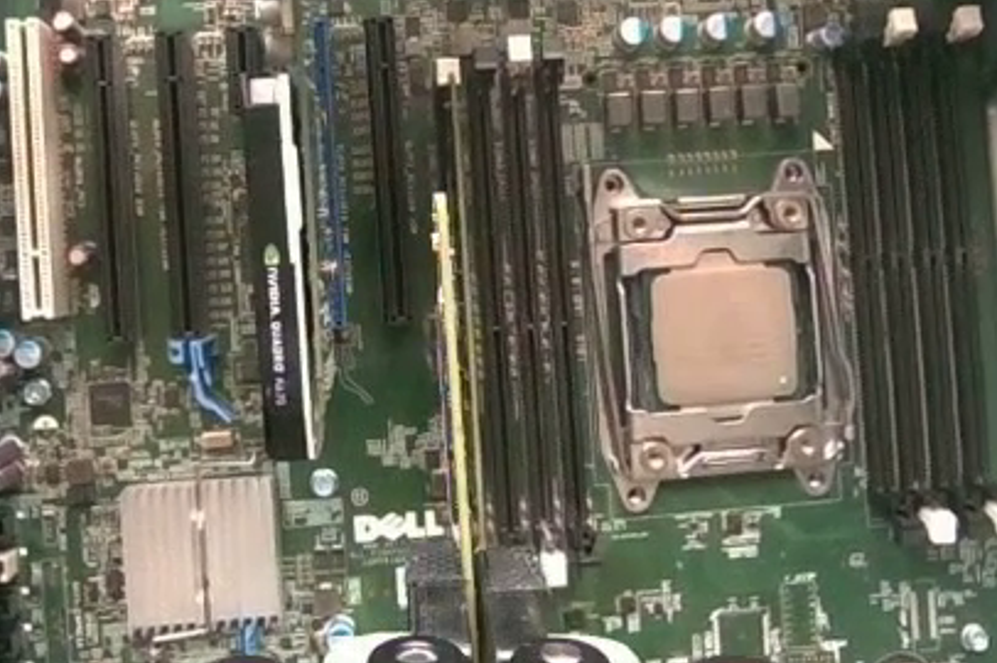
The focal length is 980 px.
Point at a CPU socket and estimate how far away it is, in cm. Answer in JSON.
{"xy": [720, 362], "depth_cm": 28.9}
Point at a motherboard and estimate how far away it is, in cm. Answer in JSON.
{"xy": [492, 209], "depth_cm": 29.1}
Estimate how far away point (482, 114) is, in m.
0.289
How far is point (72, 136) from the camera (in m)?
0.287
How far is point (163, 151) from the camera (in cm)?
28.4
